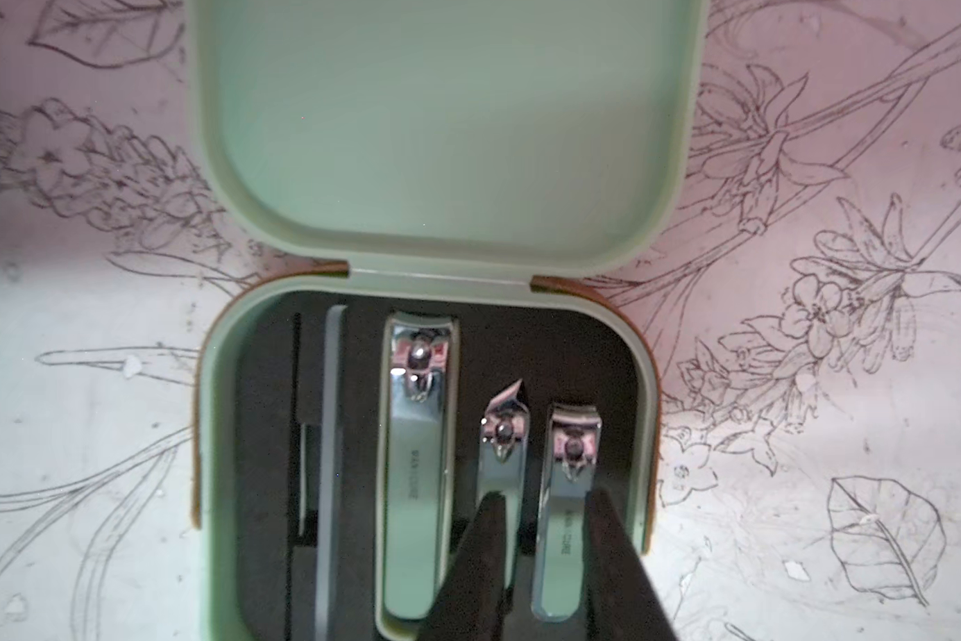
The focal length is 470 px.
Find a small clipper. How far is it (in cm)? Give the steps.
Position in the image: (577, 425)
Endpoints: (553, 621), (576, 406)
Size in pixels = √((576 − 553)² + (621 − 406)²) = 216 px
Real size ≈ 5.6 cm
Depth = focal length × real size ÷ size in pixels = 470 × 5.6 ÷ 216 = 12.2 cm
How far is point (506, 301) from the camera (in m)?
0.11
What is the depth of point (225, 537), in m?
0.12
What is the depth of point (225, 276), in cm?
12.4
